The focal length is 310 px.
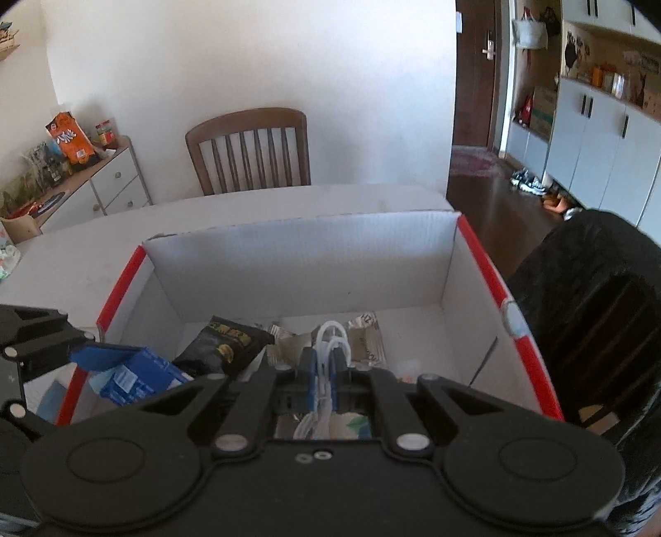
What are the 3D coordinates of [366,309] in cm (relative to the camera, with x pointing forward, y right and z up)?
(29.9, 4.0, -2.7)

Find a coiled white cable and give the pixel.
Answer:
(330, 335)

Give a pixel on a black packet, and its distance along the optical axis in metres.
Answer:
(225, 343), 0.194 metres

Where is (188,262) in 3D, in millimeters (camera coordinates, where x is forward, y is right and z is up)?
(252, -120, 17)

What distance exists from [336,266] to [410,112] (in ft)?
3.258

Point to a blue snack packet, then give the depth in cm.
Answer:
(132, 376), 14.5 cm

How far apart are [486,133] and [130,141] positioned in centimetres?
296.1

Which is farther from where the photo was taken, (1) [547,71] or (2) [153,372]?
(1) [547,71]

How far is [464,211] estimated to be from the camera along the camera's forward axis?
179.5 cm

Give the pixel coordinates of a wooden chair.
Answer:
[252, 149]

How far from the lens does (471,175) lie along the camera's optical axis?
216.9 centimetres

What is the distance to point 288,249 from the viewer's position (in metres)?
0.249

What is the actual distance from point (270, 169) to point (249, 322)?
36.93 inches

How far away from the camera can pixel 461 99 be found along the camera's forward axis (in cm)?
225.2

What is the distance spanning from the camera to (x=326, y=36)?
78.5 cm

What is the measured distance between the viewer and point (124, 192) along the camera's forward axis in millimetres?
985

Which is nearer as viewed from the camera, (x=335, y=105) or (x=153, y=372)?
(x=153, y=372)

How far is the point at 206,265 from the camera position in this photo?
0.255m

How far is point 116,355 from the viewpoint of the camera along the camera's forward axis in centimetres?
14.8

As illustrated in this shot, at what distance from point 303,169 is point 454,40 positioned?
0.758m

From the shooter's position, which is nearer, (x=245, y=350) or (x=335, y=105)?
(x=245, y=350)
